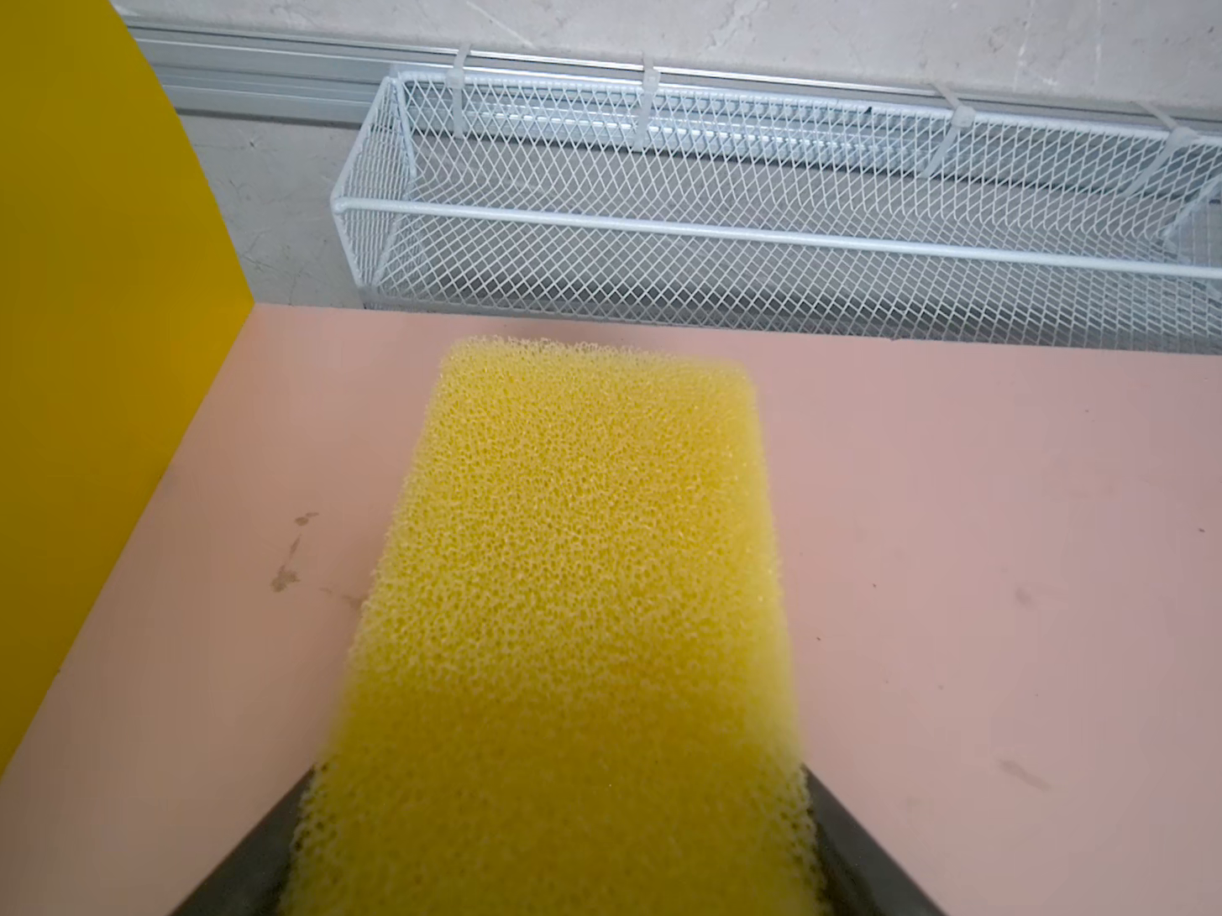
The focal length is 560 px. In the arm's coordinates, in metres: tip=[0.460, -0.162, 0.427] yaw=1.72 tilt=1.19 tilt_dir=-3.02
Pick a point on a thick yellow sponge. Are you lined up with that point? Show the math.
Thick yellow sponge: at (580, 619)
Spot straight below the gripper: (550, 796)
Gap right in the picture ≈ 0.002 m
Gap up in the picture ≈ 0.015 m
Picture right, in the arm's axes = (cos(yaw), sin(yaw)) = (cos(1.72), sin(1.72)) = (-0.149, 0.989)
Picture up, in the arm's axes = (-sin(yaw), cos(yaw)) = (-0.989, -0.149)
Move = gap right × picture right + gap up × picture up = 0.002 × (-0.149, 0.989) + 0.015 × (-0.989, -0.149) = (-0.015, 0.000) m
New position = tip + move = (0.460, -0.162) + (-0.015, 0.000) = (0.445, -0.162) m
Distance to move = √((-0.015)² + 0.000²) = 0.015 m
Lined up (within 0.02 m)? 0.015 < 0.02, so yes
